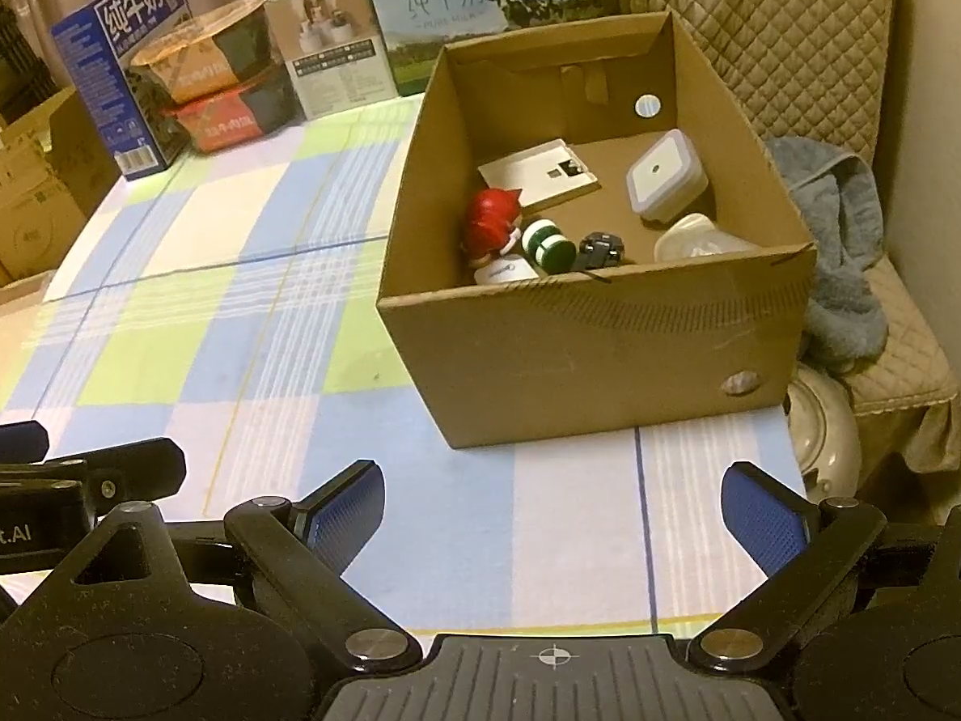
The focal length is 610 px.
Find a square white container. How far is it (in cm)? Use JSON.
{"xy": [665, 182], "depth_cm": 45.1}
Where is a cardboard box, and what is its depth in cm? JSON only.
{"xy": [596, 348], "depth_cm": 30.3}
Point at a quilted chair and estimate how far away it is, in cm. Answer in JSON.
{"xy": [766, 0], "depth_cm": 72.8}
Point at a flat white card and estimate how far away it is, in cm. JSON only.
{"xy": [539, 171], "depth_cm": 55.3}
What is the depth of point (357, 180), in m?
0.61
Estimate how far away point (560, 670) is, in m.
0.05
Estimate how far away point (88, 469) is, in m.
0.13
